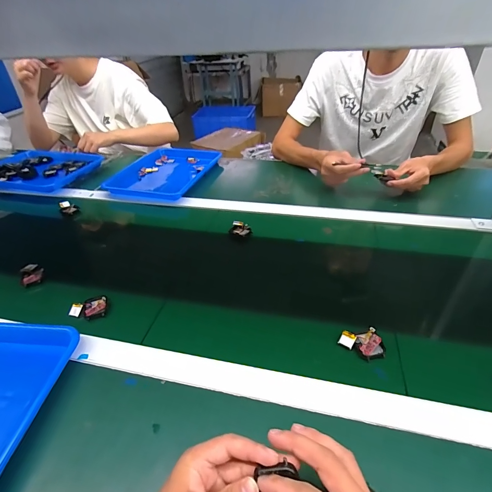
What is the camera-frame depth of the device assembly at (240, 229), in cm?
67.0
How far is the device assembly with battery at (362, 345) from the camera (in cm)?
43.0
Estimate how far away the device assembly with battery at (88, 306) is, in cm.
50.7
